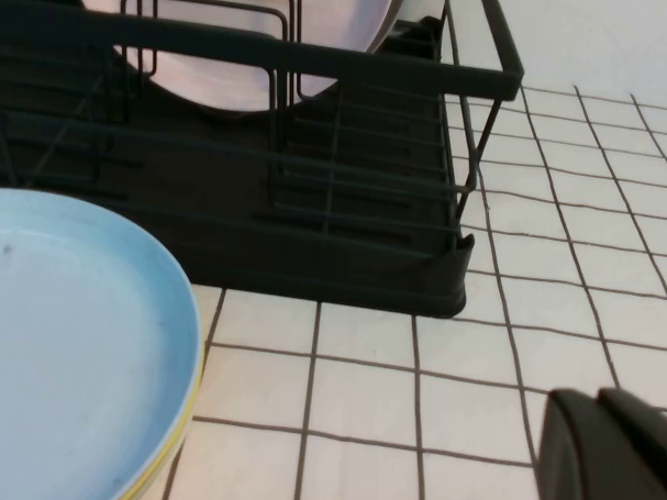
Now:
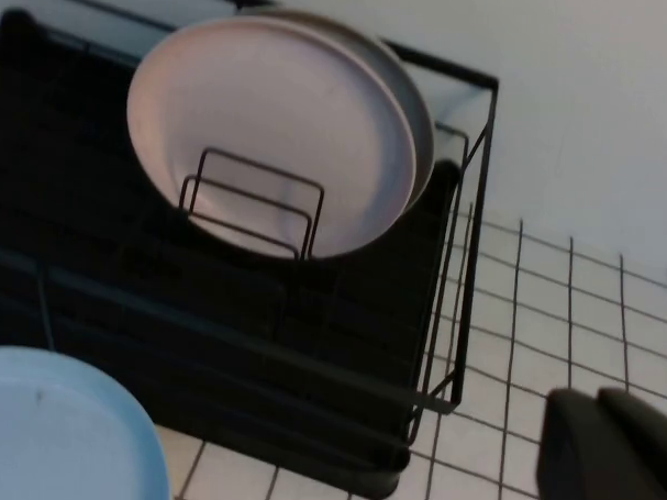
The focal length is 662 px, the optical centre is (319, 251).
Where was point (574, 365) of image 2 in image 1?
[620, 180]
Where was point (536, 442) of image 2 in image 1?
[609, 243]
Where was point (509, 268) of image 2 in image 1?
[519, 114]
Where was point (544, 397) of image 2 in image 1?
[600, 210]
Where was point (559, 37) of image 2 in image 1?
out of view
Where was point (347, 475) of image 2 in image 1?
[404, 290]
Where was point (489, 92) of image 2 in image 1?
out of view
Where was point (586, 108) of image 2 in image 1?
out of view
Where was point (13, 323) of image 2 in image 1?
out of view
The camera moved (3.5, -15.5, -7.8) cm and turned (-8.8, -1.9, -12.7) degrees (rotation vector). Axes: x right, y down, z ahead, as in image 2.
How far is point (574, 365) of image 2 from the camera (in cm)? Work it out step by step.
Same point in image 1: (620, 180)
Lens distortion: small
Corrected for the turn = (620, 180) rotated by (8.8, 1.9, 12.7) degrees = (674, 147)
Parallax in y = 147 - 365 = -218 px
Pixels from centre = 147 - 251 = -104 px
Depth = (focal length · move down - pixels from centre · move ahead) / parallax = (662 · (-15.5) - (-104) · (-7.8)) / (-218) = (-10261 - 811.2) / (-218) = -11072.2 / (-218) = 50.8 cm
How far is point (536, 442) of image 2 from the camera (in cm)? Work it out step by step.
Same point in image 1: (609, 243)
Lens distortion: small
Corrected for the turn = (609, 243) rotated by (8.8, 1.9, 12.7) degrees = (643, 209)
Parallax in y = 209 - 442 = -233 px
Pixels from centre = 209 - 251 = -42 px
Depth = (focal length · move down - pixels from centre · move ahead) / parallax = (662 · (-15.5) - (-42) · (-7.8)) / (-233) = (-10261 - 327.6) / (-233) = -10588.6 / (-233) = 45.4 cm
